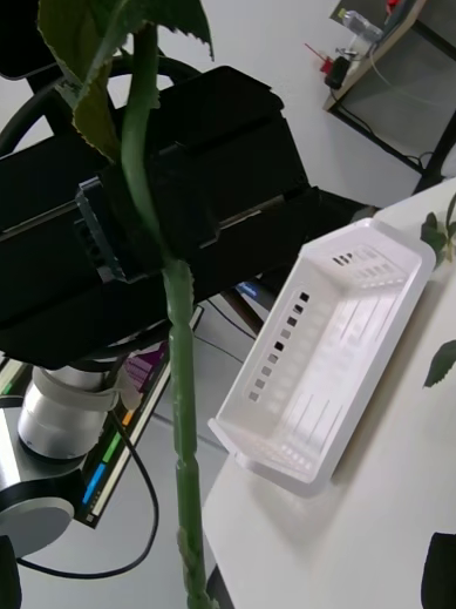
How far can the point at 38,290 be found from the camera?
14.1cm

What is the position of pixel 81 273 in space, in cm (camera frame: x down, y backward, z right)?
(-1.0, -14.4, -4.6)

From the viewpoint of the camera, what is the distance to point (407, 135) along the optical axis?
2582 millimetres

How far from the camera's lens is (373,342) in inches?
26.20

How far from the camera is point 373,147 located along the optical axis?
2.56 meters

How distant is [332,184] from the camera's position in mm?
2524

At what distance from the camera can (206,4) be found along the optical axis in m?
2.33

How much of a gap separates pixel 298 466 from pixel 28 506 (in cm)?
39.7

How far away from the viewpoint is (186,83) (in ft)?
0.46

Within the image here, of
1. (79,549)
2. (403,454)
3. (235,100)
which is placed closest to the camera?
(235,100)

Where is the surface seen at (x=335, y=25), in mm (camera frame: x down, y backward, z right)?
(-1465, -2474, 565)

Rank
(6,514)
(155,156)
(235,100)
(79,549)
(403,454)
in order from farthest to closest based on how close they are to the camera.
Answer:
(79,549)
(403,454)
(6,514)
(235,100)
(155,156)

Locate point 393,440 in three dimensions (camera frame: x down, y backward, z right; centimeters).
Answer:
(15.6, -52.6, 18.8)

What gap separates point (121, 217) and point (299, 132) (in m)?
2.58

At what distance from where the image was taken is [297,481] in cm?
55.5

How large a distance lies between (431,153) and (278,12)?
1.12m

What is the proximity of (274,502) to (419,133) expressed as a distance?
2477 millimetres

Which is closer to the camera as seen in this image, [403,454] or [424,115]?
[403,454]

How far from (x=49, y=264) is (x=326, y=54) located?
2.74 m

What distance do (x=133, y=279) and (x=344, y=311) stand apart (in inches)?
29.48

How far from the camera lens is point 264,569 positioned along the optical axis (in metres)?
0.62

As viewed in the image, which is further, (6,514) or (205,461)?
(205,461)

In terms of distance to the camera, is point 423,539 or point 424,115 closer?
point 423,539
